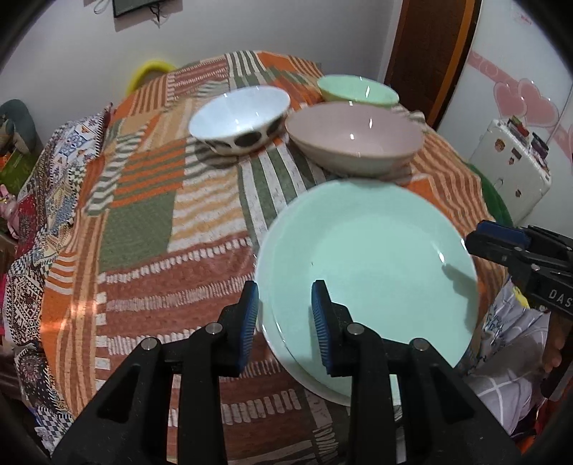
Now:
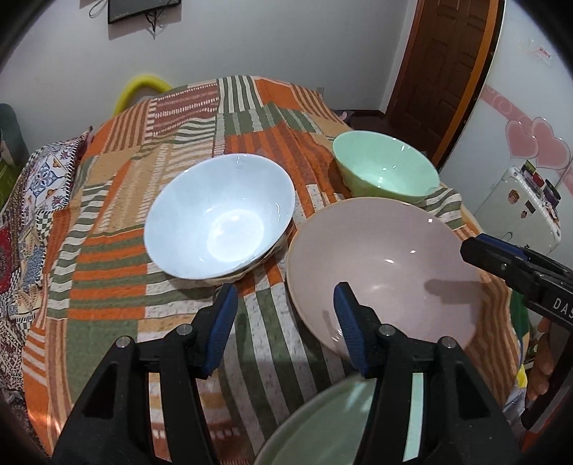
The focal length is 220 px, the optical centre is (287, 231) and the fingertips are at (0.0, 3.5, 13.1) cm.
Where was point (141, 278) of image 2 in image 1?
[180, 167]
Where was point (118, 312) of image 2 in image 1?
[159, 189]
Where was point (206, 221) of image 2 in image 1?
[230, 129]
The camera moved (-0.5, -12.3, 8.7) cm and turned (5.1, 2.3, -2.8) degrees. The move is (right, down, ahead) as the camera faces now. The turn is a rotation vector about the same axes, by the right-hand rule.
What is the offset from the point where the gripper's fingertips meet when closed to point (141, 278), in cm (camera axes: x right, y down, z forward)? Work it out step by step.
In image 1: (180, 167)
Lens distortion: too large to triangulate
Estimated depth ≈ 18.8 cm
Right of the camera ≈ -15.1 cm
Down from the camera ≈ 4.9 cm
From the fingertips = (right, down, depth) - fingertips = (-15.1, 4.9, 18.8) - (0.0, 3.5, 13.1) = (-15.1, 1.4, 5.7) cm
Would the fingertips close on that exact spot? no
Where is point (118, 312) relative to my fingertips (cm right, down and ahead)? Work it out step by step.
In image 1: (159, 189)
Lens distortion: too large to triangulate
Estimated depth ≈ 16.2 cm
Right of the camera ≈ -17.1 cm
Down from the camera ≈ 8.2 cm
From the fingertips = (right, down, depth) - fingertips = (-17.1, 8.2, 16.2) - (0.0, 3.5, 13.1) = (-17.1, 4.7, 3.1) cm
Would the fingertips close on that exact spot? no
